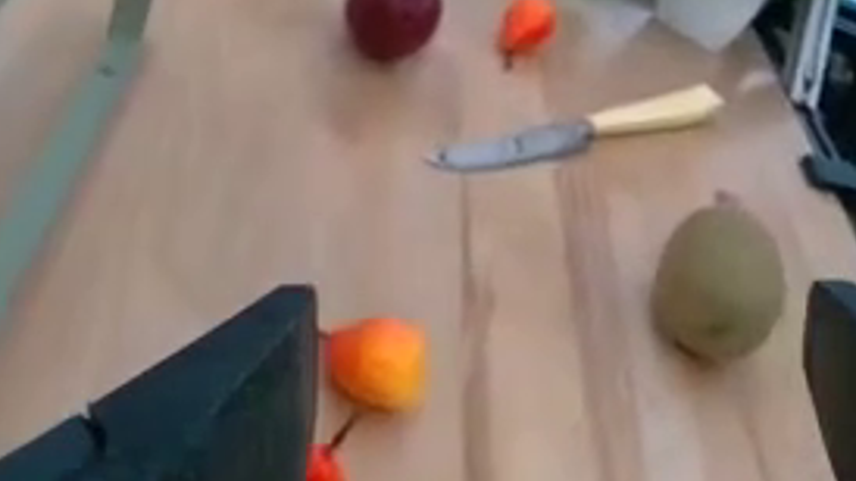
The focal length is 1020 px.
Exceeds 4.3 cm in width: the kiwi? Format: JSON
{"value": true}
